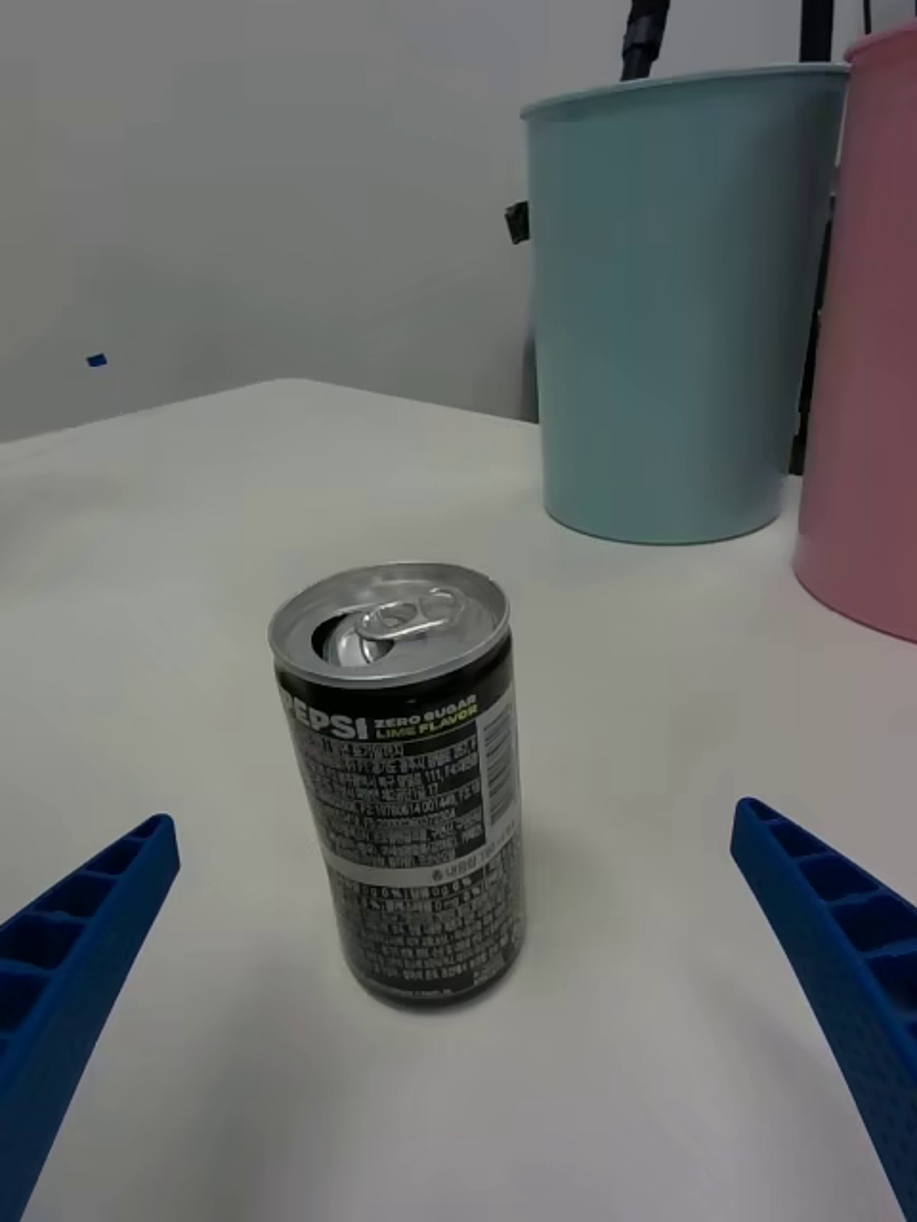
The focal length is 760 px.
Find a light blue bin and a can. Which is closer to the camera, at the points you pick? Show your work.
Light blue bin: pixel (679, 306), depth ≈ 36.2 cm
Can: pixel (405, 783), depth ≈ 15.2 cm
Compare the depths: 15.2 < 36.2
Answer: can
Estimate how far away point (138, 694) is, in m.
0.34
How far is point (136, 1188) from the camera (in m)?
0.16
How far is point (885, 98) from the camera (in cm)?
26.1
